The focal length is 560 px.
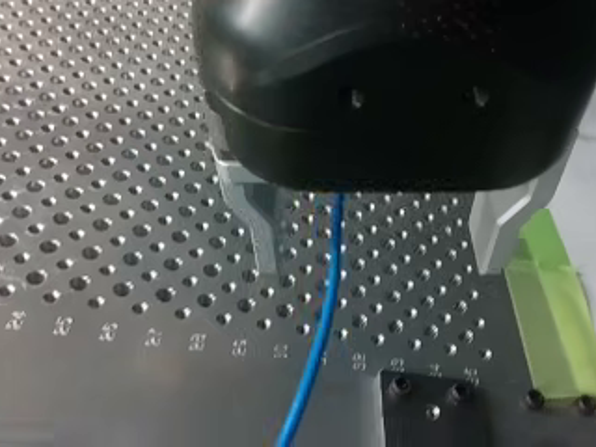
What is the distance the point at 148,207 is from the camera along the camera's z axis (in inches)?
13.08

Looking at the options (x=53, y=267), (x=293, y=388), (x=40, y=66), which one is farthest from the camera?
(x=40, y=66)

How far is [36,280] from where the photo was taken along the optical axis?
0.923ft

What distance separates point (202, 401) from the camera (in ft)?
0.826

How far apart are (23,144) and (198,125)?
0.341 ft

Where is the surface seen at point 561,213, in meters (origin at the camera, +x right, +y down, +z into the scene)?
(0.192, -0.008, 0.402)

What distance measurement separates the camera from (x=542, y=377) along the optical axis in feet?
0.967

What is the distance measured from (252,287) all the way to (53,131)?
16.2 centimetres

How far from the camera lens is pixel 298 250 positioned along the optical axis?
325 millimetres

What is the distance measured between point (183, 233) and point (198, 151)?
7.0 cm

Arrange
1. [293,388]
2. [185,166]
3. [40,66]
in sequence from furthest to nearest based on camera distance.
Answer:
[40,66]
[185,166]
[293,388]

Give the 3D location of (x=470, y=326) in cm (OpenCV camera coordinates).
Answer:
(9.6, 5.8, 30.9)

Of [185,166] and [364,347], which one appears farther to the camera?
[185,166]

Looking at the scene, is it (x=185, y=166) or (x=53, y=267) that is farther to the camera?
(x=185, y=166)

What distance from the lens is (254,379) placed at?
264 mm

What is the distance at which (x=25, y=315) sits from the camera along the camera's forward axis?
0.266 m

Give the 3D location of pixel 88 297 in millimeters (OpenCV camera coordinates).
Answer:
(-100, 35, 279)

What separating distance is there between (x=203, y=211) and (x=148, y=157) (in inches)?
2.16

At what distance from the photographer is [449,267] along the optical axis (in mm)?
338

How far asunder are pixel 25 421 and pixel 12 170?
152 mm

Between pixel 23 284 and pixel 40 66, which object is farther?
pixel 40 66

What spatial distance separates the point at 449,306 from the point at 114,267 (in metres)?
0.182

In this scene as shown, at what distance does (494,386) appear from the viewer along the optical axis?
0.933 ft
